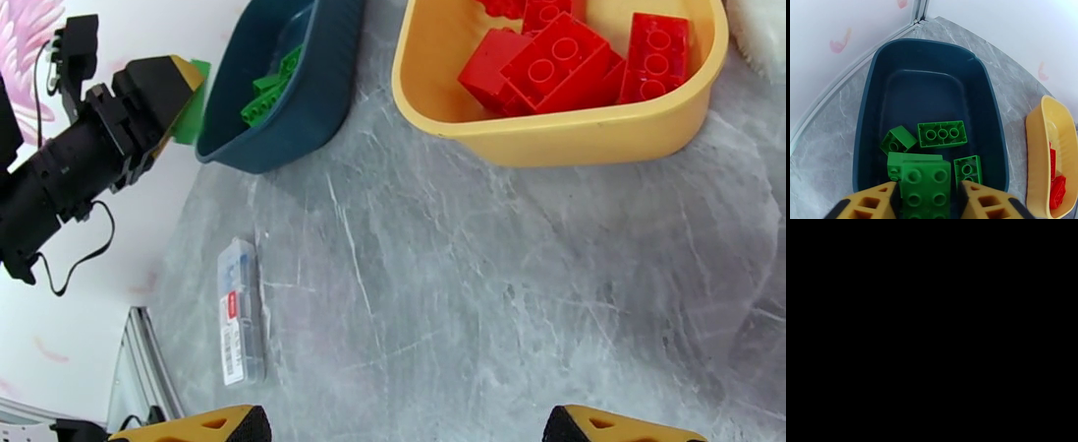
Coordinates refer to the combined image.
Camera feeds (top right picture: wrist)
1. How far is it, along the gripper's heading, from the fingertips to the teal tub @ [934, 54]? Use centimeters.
19.2 centimeters
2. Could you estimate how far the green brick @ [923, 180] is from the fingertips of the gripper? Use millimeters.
17 millimeters
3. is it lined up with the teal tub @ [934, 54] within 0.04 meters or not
nope
